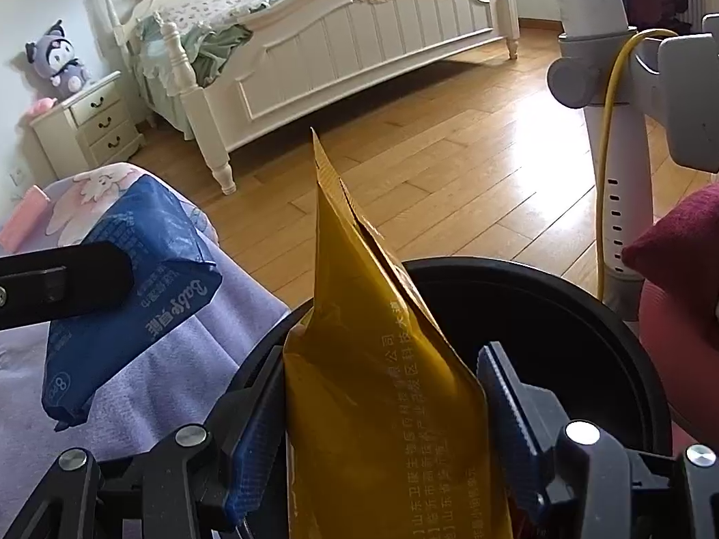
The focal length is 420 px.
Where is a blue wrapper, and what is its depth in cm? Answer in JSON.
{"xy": [148, 224], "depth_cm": 9.9}
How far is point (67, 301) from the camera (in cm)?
7.8
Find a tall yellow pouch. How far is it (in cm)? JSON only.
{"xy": [398, 501], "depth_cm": 8.2}
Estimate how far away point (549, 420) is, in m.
0.080
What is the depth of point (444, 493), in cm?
8.4
